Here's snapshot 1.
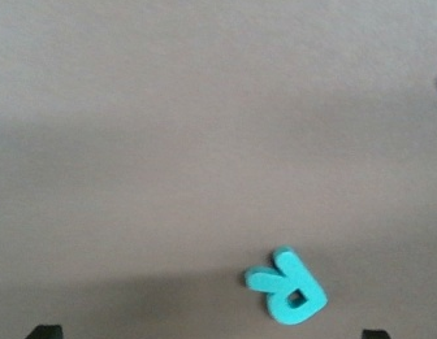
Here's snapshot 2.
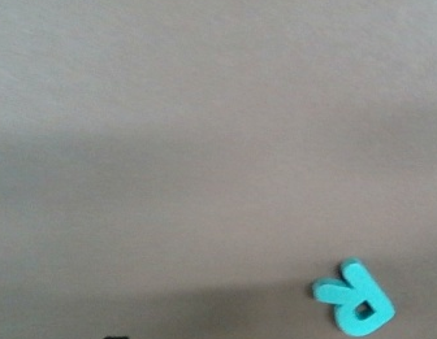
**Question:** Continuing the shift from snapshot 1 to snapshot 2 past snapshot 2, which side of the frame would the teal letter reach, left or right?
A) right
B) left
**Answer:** A

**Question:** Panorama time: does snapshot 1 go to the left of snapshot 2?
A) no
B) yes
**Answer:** A

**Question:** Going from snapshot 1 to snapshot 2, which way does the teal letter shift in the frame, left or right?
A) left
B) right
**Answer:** B

